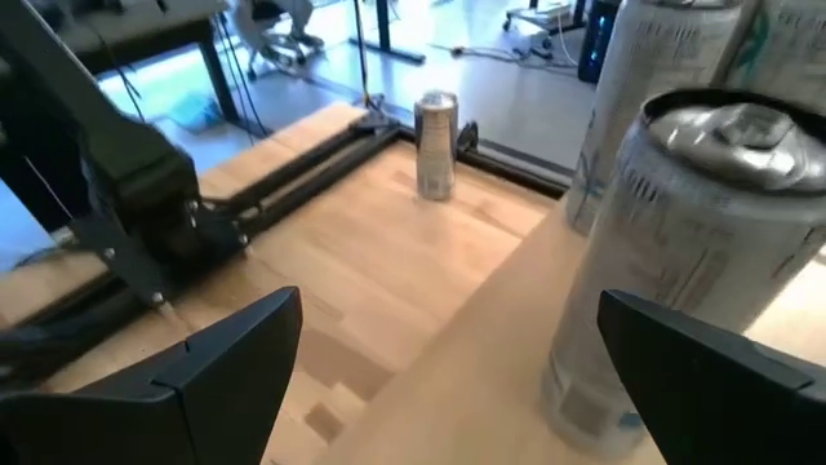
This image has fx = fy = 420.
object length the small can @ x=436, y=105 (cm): 13.9
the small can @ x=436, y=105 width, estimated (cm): 5.0
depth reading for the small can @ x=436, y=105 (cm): 49.5
